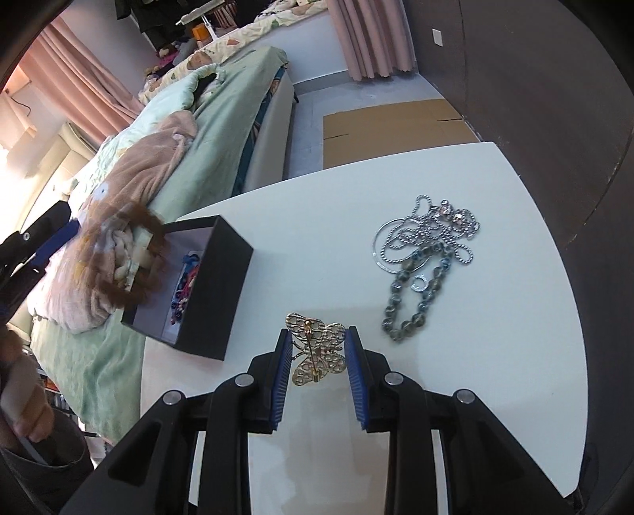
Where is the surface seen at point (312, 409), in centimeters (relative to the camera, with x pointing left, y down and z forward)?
(0.4, 10.2, 16.0)

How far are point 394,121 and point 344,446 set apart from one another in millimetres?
1204

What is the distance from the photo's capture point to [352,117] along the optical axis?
1047 mm

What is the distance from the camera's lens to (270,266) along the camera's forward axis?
0.227m

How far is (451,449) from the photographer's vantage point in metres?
0.049

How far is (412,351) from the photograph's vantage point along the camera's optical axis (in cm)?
15.5

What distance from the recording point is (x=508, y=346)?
0.416ft

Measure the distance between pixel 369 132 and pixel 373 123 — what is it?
0.077 m

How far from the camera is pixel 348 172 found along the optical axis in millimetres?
247

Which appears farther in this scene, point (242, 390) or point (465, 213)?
point (465, 213)

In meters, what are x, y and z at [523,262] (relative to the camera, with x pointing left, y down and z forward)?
(-0.167, -0.008, 0.144)

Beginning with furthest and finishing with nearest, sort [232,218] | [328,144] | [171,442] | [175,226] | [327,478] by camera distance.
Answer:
[328,144], [232,218], [175,226], [327,478], [171,442]

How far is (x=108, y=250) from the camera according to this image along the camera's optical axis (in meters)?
0.309

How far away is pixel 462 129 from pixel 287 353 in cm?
115.0

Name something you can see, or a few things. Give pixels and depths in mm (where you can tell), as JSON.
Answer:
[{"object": "gold butterfly brooch", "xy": [317, 353], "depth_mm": 131}, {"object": "white table", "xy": [476, 376], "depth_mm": 129}, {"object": "box", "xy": [214, 293], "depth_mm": 191}, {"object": "dark bead bracelet", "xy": [416, 293]}]

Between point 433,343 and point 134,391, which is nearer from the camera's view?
point 433,343

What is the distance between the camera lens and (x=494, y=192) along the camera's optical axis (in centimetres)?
17.6

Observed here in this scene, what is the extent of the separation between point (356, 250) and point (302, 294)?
5.9 centimetres
